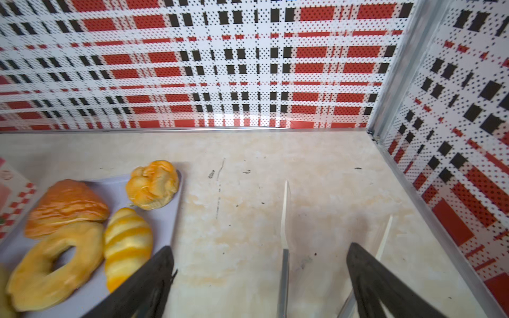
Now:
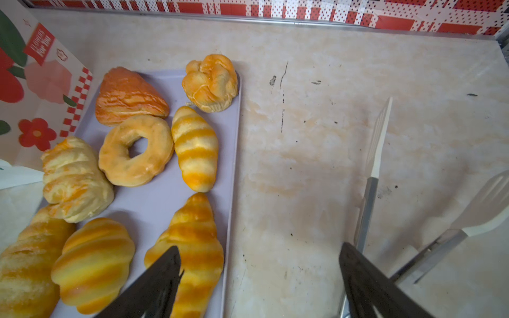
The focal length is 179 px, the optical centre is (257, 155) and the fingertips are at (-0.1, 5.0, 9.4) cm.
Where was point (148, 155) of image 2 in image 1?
[71, 265]
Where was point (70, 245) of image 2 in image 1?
out of view
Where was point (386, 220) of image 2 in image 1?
[310, 291]
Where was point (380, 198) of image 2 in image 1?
[303, 268]
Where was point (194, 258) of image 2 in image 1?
out of view
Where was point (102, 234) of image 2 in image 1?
out of view
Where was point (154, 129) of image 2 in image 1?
[87, 235]
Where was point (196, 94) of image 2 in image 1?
[136, 196]
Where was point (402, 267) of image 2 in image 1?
out of view
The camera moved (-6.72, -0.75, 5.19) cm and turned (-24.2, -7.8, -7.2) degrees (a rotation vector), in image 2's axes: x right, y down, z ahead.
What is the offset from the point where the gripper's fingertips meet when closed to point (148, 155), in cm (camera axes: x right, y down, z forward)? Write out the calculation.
Same point in image 1: (71, 265)
Lens distortion: small
Without the rotation = (71, 265) rotated by (24.2, 7.8, 7.2) degrees = (127, 155)
Shift in x = 127 - 148 = -21 px
Pixels from centre = 127 - 257 = -130 px
Depth = (focal length × move right - pixels from centre × move ahead) / shift = (179 × (-6.72) - (-130) × 5.19) / (-21) = (-1202.88 - (-674.7)) / (-21) = -528.18 / (-21) = 25.2 cm
Right of the camera ≈ -15.5 cm
Down from the camera ≈ 0.0 cm
Offset = (right, down, depth) - fingertips = (-15.5, 0.0, 25.2) - (-0.1, 5.0, 9.4) = (-15.4, -5.0, 15.8) cm
Between the fingers? no
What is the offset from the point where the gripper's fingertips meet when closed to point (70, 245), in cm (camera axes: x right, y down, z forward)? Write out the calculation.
Same point in image 1: out of view, so can't triangulate
Depth ≈ 19.2 cm
Right of the camera ≈ -20.2 cm
Down from the camera ≈ 9.1 cm
Offset = (right, down, depth) - fingertips = (-20.2, 9.1, 19.2) - (-0.1, 5.0, 9.4) = (-20.1, 4.1, 9.8) cm
Between the fingers? no
